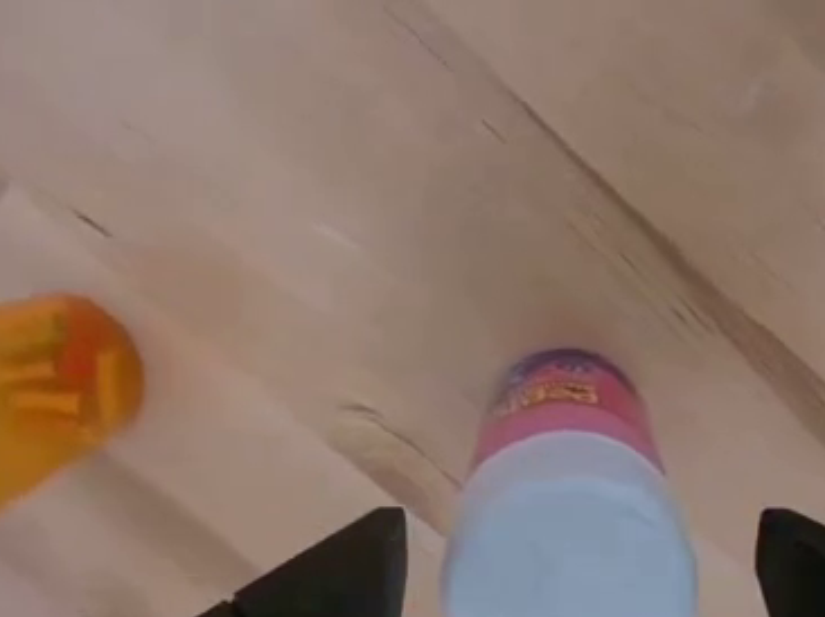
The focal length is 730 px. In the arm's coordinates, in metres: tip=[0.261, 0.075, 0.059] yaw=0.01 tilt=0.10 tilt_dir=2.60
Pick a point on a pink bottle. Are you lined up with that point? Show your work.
Pink bottle: pixel (564, 541)
Going straight down, the gripper lands at: (591, 533)
Gap right in the image ~ -0.004 m
Gap up in the image ~ 0.002 m
Image right, in the arm's axes = (cos(yaw), sin(yaw)) = (cos(0.01), sin(0.01)) = (1.000, 0.010)
Image up, in the arm's axes = (-sin(yaw), cos(yaw)) = (-0.010, 1.000)
Move = gap right * image right + gap up * image up = -0.004 * (1.000, 0.010) + 0.002 * (-0.010, 1.000) = (-0.004, 0.002) m
Target = tip + move = (0.261, 0.075) + (-0.004, 0.002) = (0.257, 0.077) m
Length of the move = sqrt((-0.004)**2 + 0.002**2) = 0.004 m
Lined up (within 0.02 m)? 0.004 < 0.02, so yes
